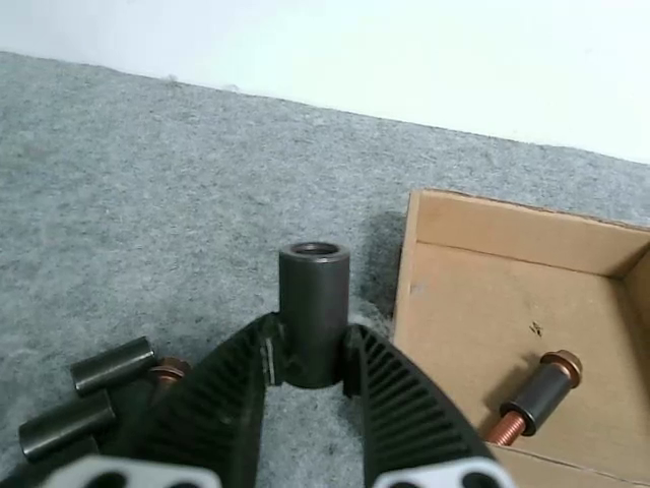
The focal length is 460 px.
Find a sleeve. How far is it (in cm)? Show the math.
Position in the image: (313, 295)
Edges: (310, 389), (315, 242)
Span in pixels = √((315 − 310)² + (389 − 242)²) = 147 px
Physical span ≈ 4.0 cm
Depth = focal length × physical span ÷ span in pixels = 460 × 4.0 ÷ 147 = 12.5 cm
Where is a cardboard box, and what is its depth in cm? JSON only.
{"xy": [509, 218], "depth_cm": 28.7}
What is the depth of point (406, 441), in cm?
8.4
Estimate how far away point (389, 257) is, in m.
0.299
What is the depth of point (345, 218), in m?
0.326
